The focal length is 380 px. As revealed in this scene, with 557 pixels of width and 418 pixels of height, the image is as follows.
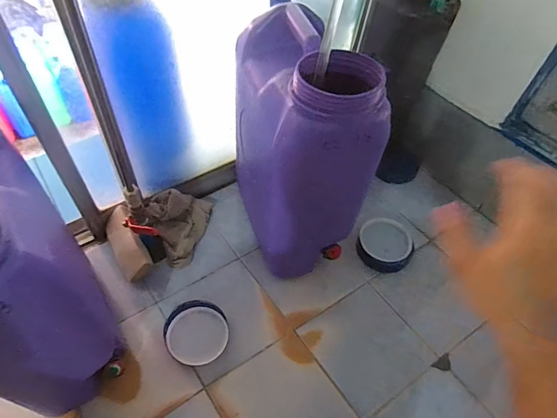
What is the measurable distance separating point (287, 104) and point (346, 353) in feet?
1.52

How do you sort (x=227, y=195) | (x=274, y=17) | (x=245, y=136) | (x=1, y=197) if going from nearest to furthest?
1. (x=1, y=197)
2. (x=274, y=17)
3. (x=245, y=136)
4. (x=227, y=195)

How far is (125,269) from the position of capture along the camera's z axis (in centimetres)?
74.9

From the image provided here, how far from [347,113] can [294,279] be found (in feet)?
1.29

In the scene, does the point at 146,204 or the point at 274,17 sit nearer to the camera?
the point at 274,17

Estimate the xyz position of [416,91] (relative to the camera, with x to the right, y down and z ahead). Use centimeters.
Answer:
(30.0, -25.2, 88.9)

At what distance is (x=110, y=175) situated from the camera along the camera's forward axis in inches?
30.86

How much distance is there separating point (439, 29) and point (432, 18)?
0.03 meters

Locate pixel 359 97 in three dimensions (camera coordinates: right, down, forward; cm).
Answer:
(10.3, -14.0, 51.3)

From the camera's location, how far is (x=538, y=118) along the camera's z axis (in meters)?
0.83

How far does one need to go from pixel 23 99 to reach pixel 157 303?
1.394 ft

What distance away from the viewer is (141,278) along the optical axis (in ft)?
2.46

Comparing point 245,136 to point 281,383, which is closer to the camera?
point 281,383

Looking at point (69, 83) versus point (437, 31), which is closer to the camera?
point (69, 83)

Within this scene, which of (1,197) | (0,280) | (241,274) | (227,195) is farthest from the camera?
(227,195)

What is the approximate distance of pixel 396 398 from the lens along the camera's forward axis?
651 millimetres

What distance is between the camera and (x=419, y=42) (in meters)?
0.81

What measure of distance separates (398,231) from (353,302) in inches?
7.97

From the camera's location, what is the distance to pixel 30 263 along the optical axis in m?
0.37

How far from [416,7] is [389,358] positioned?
25.67 inches

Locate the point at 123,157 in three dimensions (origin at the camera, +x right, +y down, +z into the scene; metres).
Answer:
(-0.296, -0.095, 0.710)

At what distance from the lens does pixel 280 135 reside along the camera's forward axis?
1.805ft

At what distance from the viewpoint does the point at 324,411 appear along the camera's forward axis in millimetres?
634
